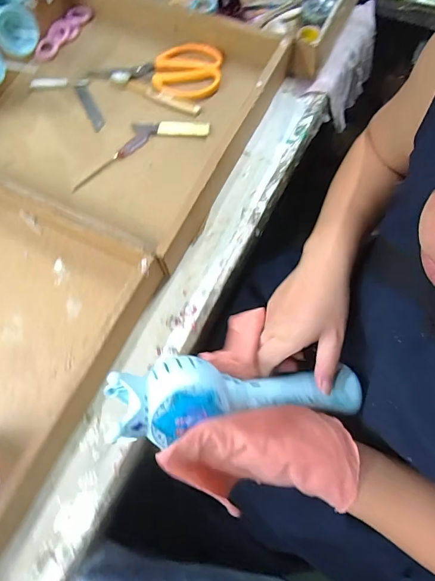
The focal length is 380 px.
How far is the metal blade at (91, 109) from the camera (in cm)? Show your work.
Edges: (78, 85), (101, 129)
True size ≈ 6.8 cm
Size in the image = √((101 - 78)² + (129 - 85)²) = 50 px
Distance = focal length × true size / size in the image = 380 × 6.8 / 50 = 51.7 cm
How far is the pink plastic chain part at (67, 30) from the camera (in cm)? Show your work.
Edges: (34, 58), (91, 8)
True size ≈ 11.4 cm
Size in the image = √((91 - 34)² + (58 - 8)²) = 76 px
Distance = focal length × true size / size in the image = 380 × 11.4 / 76 = 57.0 cm
